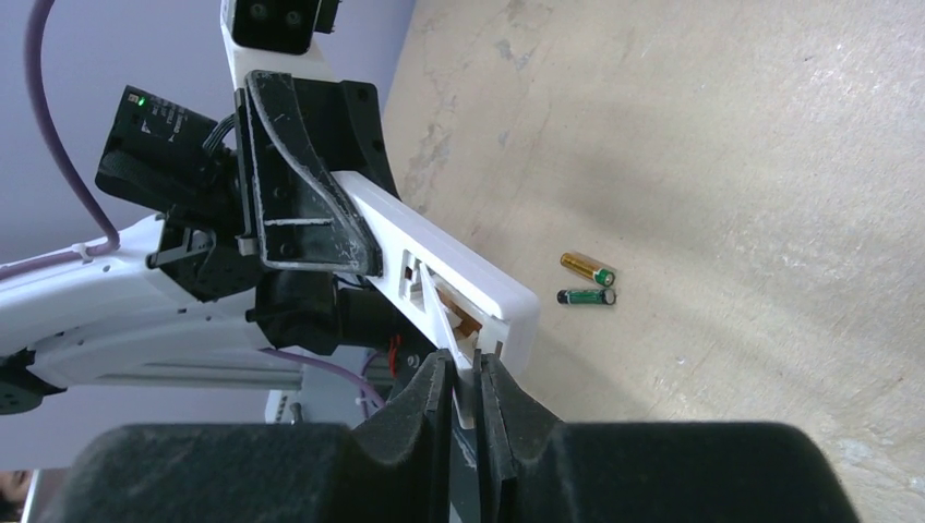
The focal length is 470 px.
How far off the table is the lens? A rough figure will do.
The camera is at 9 inches.
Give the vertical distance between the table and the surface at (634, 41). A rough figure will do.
Its height is 0 inches.
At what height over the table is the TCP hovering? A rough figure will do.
I'd estimate 6 inches.
